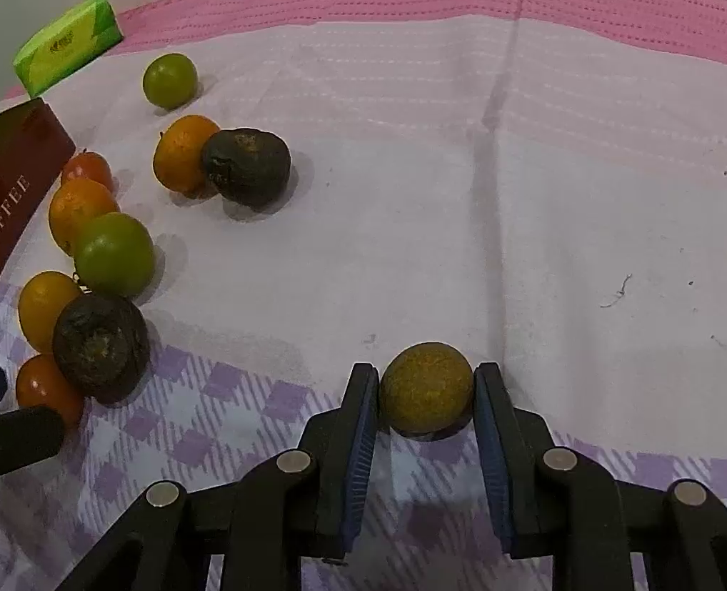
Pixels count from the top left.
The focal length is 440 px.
Which is further into the scene, the spot at column 120, row 203 or the spot at column 412, row 24? Format: JSON
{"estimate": "spot at column 412, row 24"}
Distance of the spot at column 500, row 444 from the lens? In centimeters, please. Format: JSON
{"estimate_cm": 8.5}
How much distance separates the camera from the spot at column 282, row 479? In centimeters, please. Format: JSON
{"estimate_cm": 7.7}
Which is further into the scene, the spot at column 328, row 314 or the spot at column 476, row 425? Format: JSON
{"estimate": "spot at column 328, row 314"}
Are the camera and the spot at column 320, row 121 separated by more than 31 cm? Format: JSON
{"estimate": false}
